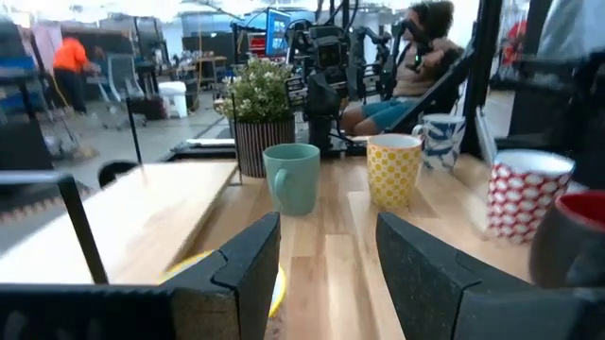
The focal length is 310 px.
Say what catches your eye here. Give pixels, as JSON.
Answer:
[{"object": "person seated", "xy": [412, 82]}]

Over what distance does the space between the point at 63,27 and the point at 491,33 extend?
5.106 metres

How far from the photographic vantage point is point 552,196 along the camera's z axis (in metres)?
0.367

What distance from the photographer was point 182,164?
585 mm

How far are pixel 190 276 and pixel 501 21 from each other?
806 mm

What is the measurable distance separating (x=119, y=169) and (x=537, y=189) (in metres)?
0.710

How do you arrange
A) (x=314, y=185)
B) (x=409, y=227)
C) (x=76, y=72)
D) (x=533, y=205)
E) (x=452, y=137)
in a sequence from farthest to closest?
(x=76, y=72) > (x=452, y=137) > (x=314, y=185) > (x=533, y=205) > (x=409, y=227)

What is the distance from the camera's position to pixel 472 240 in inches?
15.82

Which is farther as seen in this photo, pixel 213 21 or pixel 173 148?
pixel 213 21

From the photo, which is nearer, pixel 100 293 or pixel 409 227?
pixel 100 293

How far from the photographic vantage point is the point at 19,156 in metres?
2.757

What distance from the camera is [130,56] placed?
430.5cm

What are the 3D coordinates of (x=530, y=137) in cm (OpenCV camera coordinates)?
(59.1, -9.2, 79.3)

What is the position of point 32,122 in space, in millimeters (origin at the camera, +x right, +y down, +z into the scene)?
(-2723, -503, 3028)

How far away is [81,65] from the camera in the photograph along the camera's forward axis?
13.521ft

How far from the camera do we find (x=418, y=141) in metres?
0.522

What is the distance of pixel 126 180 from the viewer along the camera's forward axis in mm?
512

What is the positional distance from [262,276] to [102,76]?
522.2 cm
